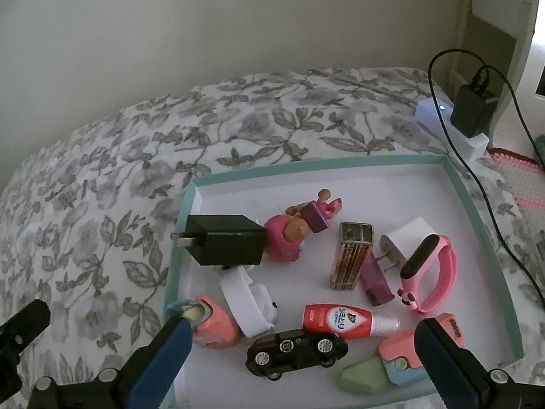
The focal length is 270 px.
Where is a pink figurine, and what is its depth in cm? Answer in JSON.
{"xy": [284, 236], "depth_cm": 21.4}
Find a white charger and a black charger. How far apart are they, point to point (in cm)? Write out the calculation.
White charger: pixel (400, 244), depth: about 21.2 cm
Black charger: pixel (227, 239), depth: about 17.8 cm
Offset across the image: about 13.3 cm
Depth offset = 21.2 - 17.8 = 3.4 cm
Straight-line distance = sqrt(offset across the image^2 + depth offset^2) = sqrt(13.3^2 + 3.4^2) = 13.7 cm
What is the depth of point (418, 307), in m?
0.19
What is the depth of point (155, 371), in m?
0.07
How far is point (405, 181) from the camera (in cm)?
28.0
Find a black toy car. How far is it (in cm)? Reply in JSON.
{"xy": [296, 348], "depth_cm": 17.4}
